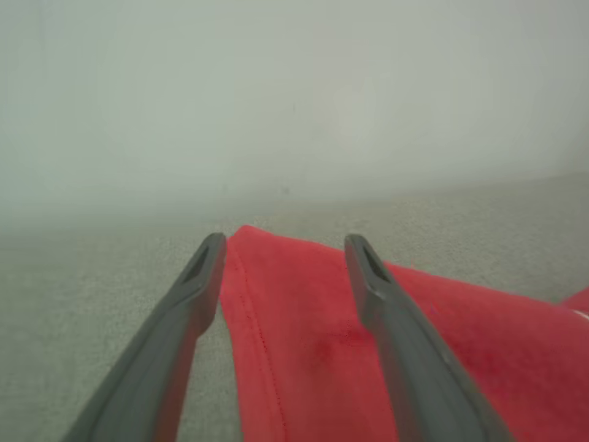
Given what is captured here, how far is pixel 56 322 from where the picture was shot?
0.15 metres

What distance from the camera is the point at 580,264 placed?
0.832ft

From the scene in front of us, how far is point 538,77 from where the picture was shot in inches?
17.44

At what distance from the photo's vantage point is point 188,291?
0.08 meters

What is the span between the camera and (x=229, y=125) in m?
0.34

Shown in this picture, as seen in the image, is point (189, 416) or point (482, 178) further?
point (482, 178)

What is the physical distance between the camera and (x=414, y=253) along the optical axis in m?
0.24

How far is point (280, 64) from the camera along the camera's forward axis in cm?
31.9

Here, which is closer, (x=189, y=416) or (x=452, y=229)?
(x=189, y=416)

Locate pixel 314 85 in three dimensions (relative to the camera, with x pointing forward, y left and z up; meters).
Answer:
(0.345, -0.023, 0.158)

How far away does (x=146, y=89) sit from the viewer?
293mm

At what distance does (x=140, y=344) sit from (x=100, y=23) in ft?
1.01

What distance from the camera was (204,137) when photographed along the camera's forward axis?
34.3 centimetres

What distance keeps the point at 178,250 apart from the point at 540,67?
544 millimetres

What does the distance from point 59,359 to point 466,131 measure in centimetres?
53.6

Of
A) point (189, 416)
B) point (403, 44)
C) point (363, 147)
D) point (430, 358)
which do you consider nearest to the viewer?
point (430, 358)

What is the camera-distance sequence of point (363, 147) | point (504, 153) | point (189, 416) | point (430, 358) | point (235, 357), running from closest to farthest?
point (430, 358) < point (189, 416) < point (235, 357) < point (363, 147) < point (504, 153)

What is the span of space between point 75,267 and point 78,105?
194mm

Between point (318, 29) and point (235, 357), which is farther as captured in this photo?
point (318, 29)

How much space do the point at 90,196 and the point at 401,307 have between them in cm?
38.4

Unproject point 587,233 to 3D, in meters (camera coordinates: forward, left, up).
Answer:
(0.298, -0.282, -0.012)

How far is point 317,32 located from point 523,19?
27.8cm

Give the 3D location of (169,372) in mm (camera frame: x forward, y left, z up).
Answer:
(62, 27, -32)
